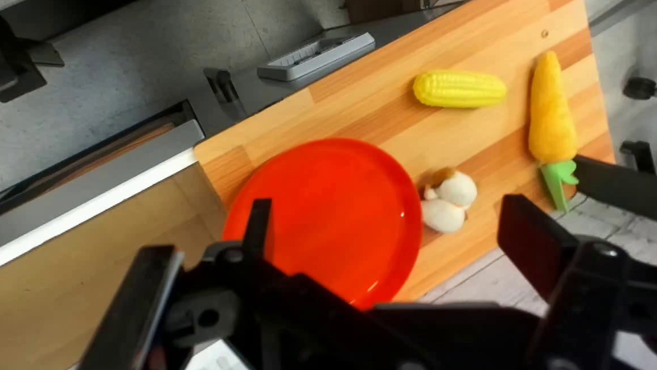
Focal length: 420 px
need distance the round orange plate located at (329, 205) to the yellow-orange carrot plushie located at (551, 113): 229 millimetres
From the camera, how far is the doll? 377 millimetres
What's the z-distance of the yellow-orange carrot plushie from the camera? 396 millimetres
